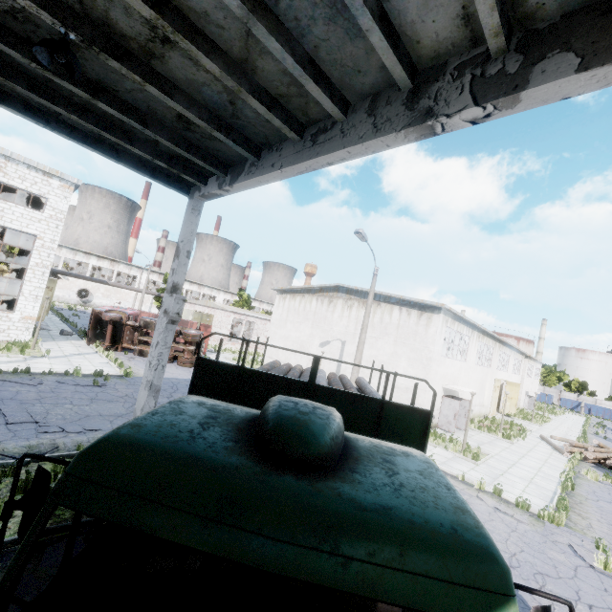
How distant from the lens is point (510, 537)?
9070 mm

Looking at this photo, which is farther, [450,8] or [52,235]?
[52,235]

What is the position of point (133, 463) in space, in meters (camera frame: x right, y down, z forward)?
(-1.12, 1.02, 1.98)

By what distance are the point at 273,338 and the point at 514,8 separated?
2816cm

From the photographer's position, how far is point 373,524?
1.86m

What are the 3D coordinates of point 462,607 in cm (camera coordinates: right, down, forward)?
(86, 165, 168)

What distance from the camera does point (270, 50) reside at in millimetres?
3982

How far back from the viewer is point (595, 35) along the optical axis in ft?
9.37

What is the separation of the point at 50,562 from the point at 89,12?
843 centimetres

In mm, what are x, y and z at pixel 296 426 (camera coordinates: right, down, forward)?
(-70, 938, 2373)

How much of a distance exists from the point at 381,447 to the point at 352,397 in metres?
1.13

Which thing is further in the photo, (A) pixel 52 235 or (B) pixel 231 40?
(A) pixel 52 235

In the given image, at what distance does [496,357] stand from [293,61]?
34.7 meters

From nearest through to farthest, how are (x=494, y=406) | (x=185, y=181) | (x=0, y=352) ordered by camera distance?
(x=185, y=181) < (x=0, y=352) < (x=494, y=406)

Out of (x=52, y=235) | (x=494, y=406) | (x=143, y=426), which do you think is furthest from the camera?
(x=494, y=406)

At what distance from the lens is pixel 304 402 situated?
9.86ft

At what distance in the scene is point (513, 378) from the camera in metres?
38.9

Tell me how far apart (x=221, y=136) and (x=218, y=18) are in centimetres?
203

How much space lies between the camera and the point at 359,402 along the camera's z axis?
163 inches

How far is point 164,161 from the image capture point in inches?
286

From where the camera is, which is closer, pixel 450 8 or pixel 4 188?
pixel 450 8

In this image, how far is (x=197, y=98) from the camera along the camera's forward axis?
5.42 metres

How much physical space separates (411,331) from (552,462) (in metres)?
11.5
